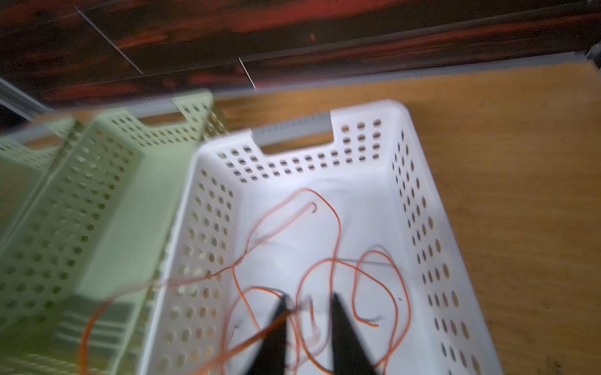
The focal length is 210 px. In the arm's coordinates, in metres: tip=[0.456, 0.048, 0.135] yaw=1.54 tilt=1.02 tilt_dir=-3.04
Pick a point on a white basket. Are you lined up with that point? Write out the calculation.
White basket: at (419, 227)
Going straight down, the gripper lands at: (333, 311)
Gap right in the picture ≈ 0.078 m
Gap up in the picture ≈ 0.052 m
Picture right, in the arm's axes = (cos(yaw), sin(yaw)) = (cos(1.54), sin(1.54)) = (0.031, 1.000)
Picture up, in the arm's axes = (-sin(yaw), cos(yaw)) = (-1.000, 0.031)
Move = gap right × picture right + gap up × picture up = 0.078 × (0.031, 1.000) + 0.052 × (-1.000, 0.031) = (-0.050, 0.080) m
New position = tip + move = (0.456, 0.048) + (-0.050, 0.080) = (0.406, 0.128) m
Distance to move = √((-0.050)² + 0.080²) = 0.094 m
Lined up (within 0.02 m)? 0.094 ≥ 0.02, so no
